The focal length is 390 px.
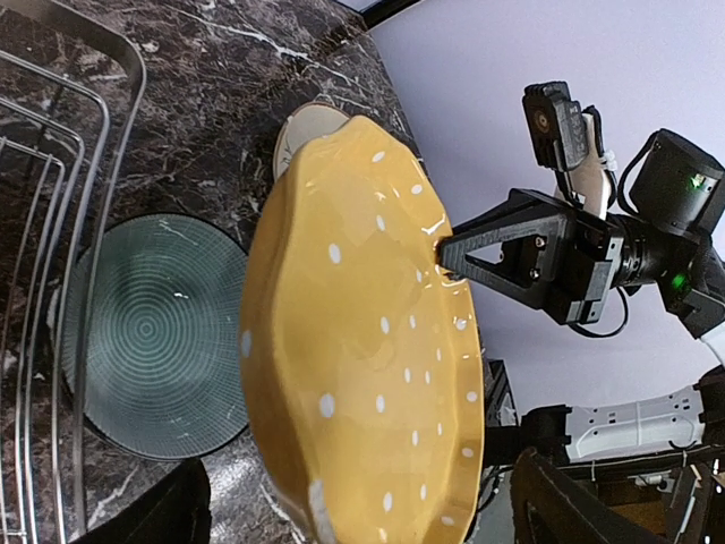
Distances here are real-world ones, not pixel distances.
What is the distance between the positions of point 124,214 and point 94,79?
0.11 m

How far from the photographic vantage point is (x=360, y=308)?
140 millimetres

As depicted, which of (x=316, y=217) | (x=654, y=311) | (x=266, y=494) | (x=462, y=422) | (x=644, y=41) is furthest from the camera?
(x=654, y=311)

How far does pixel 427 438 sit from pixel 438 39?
69.3cm

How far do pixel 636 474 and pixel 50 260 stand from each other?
940 millimetres

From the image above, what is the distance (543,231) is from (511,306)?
20.99 inches

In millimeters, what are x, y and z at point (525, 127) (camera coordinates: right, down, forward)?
(294, -248, 588)

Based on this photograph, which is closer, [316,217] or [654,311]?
[316,217]

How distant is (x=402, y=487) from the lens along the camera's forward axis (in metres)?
0.14

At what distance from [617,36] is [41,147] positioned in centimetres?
74.8

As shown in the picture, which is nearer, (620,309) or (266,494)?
(266,494)

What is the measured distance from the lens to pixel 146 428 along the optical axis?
147 mm

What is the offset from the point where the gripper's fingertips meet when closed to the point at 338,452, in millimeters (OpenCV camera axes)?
(-7, 0, 16)

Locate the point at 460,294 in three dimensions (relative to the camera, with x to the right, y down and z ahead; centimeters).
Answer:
(6.7, 1.3, 23.7)

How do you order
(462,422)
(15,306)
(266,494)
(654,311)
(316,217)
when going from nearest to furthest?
(316,217), (15,306), (462,422), (266,494), (654,311)

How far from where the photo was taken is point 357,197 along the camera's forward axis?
0.515 ft

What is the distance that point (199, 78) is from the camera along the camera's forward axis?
0.29 m

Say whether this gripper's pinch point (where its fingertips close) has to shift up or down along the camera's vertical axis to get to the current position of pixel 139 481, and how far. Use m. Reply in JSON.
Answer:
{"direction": "down", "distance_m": 0.069}

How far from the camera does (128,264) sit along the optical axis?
0.17 metres

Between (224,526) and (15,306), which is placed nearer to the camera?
(15,306)

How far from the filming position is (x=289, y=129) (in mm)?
337

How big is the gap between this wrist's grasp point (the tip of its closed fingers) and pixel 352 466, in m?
0.02

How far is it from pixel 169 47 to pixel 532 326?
28.28 inches

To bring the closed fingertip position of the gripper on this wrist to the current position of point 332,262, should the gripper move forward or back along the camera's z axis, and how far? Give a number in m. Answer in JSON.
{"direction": "forward", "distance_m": 0.035}

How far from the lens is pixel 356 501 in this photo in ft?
0.36

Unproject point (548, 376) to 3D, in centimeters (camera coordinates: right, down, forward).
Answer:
(39.0, 20.6, 69.0)

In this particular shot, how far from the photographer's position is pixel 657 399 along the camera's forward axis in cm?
38.5
